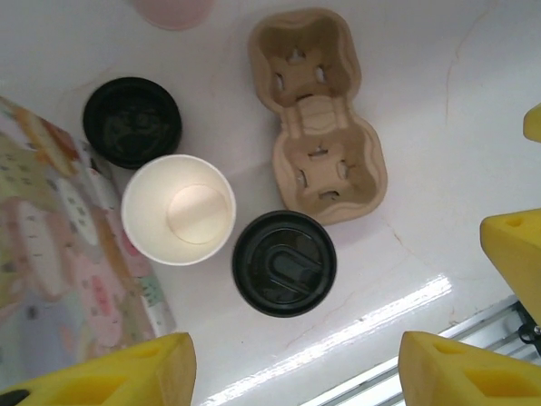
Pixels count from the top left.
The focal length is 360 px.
### If the camera photo were rotated 360 degrees, which side of the loose black lid at pixel x=132, y=123 would the takeout coffee at pixel x=283, y=262 appear on: right or left?
Right

### If the camera swivels sideways, in which direction, left or right, does the loose black lid at pixel x=132, y=123 get centred before it is lost?
Left

### If I pad the canvas so the open brown cup at pixel x=179, y=209 ends up centred, which side needs the extra padding, right or left?
Left

### Would a gripper nudging the open brown cup at pixel x=179, y=209 straight to the image's vertical midline push it right or left?
Right

### Reading the picture as a north-up map, is the loose black lid at pixel x=132, y=123 further south than the takeout coffee at pixel x=283, y=262?
No

